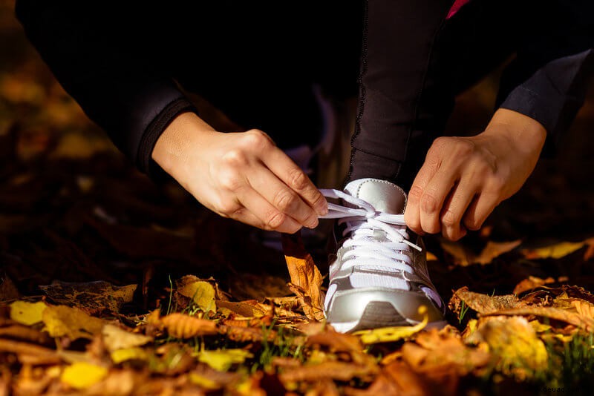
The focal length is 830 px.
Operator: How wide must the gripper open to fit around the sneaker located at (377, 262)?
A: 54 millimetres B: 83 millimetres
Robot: B
